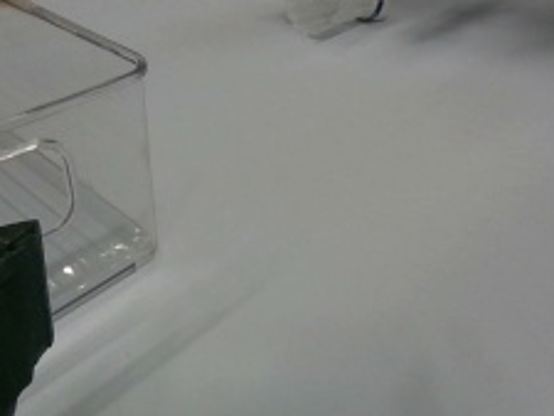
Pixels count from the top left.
Prompt: Would you say point (x=264, y=318) is behind point (x=481, y=235), depth-wise, from the camera's view?
Response: no

Prompt: camera to point (x=456, y=267) distance pls
Response: It's roughly 21.7 centimetres from the lens.

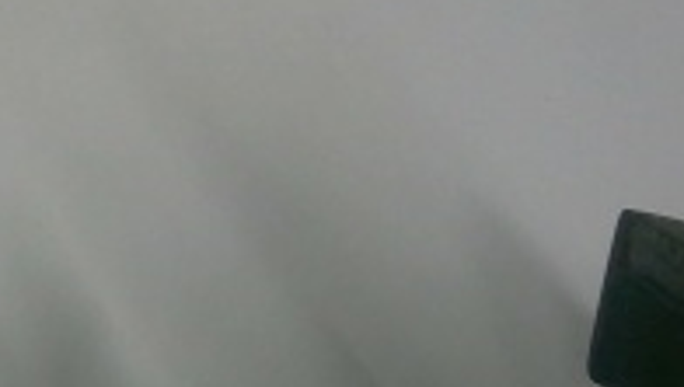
Prompt: Would you say point (x=427, y=50) is behind point (x=162, y=210), depth-wise, from the camera's view?
Response: yes

Prompt: camera to point (x=5, y=210) distance pls
Response: It's roughly 13.8 centimetres from the lens.

